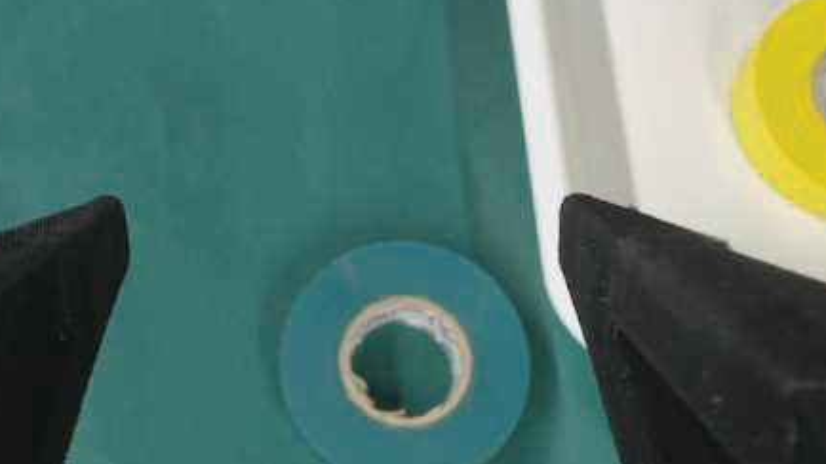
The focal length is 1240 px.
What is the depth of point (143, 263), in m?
0.366
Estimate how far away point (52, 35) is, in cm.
39.0
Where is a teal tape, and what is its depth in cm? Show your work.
Position in the image: (391, 457)
Endpoints: (280, 366), (528, 366)
Apparent span = 528 − 280 = 248 px
Actual span ≈ 6.9 cm
Distance = focal length × actual span ÷ apparent span = 1240 × 6.9 ÷ 248 = 34.5 cm
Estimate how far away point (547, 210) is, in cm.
33.9
